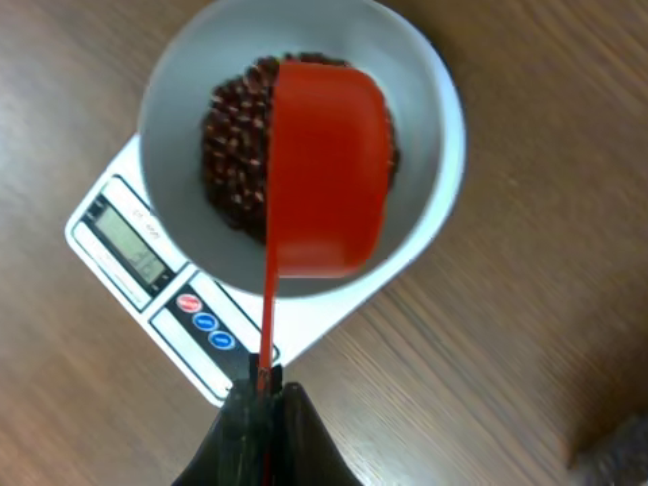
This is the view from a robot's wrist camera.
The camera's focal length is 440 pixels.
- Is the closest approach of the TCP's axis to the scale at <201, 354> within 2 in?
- No.
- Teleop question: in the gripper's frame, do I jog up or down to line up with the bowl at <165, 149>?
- Up.
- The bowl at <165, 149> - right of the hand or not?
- No.
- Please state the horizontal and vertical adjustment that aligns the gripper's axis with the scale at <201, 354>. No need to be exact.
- 5 cm left and 10 cm down.
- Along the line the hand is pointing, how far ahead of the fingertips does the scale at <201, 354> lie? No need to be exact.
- Approximately 14 cm.
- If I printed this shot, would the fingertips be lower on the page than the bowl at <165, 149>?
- Yes.
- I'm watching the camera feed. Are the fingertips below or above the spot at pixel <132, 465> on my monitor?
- Above.
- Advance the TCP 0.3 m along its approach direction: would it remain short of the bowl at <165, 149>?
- No.
